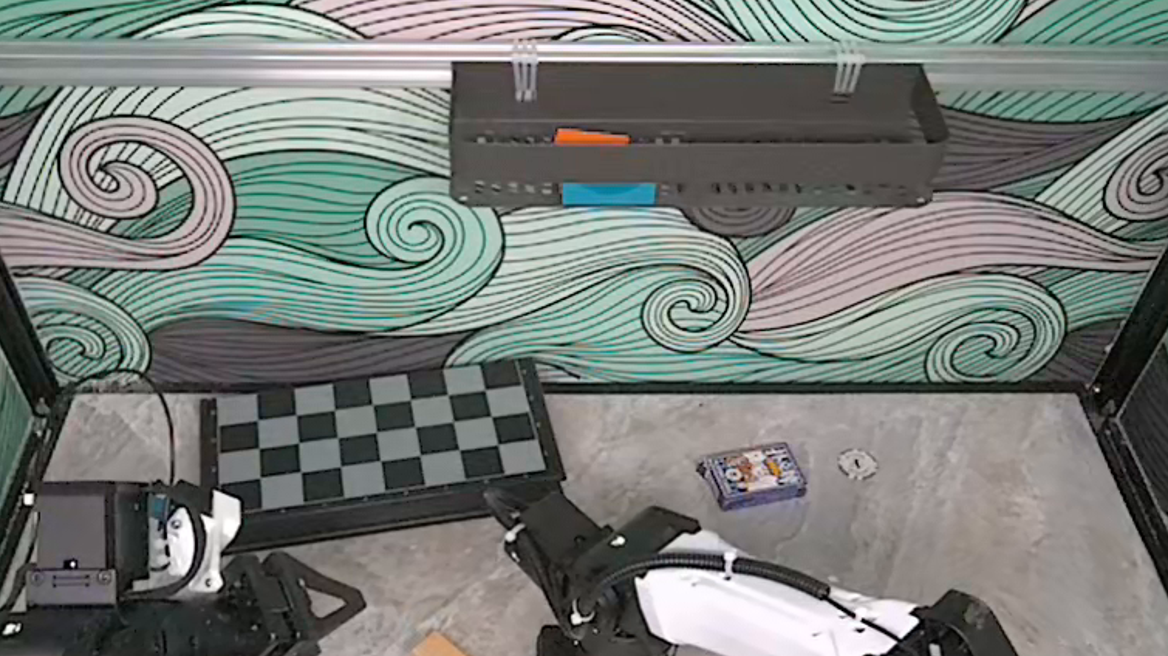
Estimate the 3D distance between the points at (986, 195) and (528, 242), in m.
0.451
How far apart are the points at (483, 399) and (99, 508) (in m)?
0.595
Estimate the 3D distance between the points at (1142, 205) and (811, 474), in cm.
41.2
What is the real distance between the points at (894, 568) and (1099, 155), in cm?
43.5
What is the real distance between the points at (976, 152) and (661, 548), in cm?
58.3
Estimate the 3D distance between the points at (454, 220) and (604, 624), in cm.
54.3
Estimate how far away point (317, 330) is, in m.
1.238
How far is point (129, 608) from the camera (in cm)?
66.4
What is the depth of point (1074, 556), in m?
1.116
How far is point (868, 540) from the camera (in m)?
1.115
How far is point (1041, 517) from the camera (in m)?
1.130
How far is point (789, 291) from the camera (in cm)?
118.9
